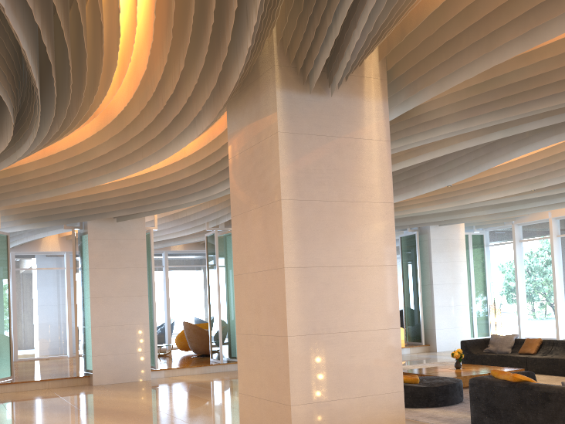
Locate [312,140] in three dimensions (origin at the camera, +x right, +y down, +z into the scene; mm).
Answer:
(290, -665, 6530)

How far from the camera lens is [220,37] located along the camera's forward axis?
19.8 feet

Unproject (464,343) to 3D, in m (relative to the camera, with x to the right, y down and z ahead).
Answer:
(3.82, 2.75, 14.07)

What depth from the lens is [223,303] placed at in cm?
1708

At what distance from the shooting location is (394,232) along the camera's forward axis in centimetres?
679

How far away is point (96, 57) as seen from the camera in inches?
289

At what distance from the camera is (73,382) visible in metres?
14.7

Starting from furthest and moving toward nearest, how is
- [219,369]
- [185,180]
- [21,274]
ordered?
[21,274] > [219,369] > [185,180]

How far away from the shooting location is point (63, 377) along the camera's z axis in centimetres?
1471

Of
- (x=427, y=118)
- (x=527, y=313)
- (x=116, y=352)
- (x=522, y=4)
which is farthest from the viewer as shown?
(x=527, y=313)

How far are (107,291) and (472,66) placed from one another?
10752mm

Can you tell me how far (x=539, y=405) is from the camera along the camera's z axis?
6.71 metres

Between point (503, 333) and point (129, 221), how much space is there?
1143 cm

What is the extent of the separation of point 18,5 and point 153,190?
7.95 metres

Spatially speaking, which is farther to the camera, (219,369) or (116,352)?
(219,369)

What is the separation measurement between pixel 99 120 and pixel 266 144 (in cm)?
347

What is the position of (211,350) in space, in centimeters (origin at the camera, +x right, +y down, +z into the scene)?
(-179, 345, 1700)

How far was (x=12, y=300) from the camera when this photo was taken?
21042 millimetres

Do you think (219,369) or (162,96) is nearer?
(162,96)

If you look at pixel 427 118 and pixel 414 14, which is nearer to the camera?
pixel 414 14

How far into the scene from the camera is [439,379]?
383 inches

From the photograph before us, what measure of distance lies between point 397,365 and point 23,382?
1022cm

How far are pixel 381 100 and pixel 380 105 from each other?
0.16ft
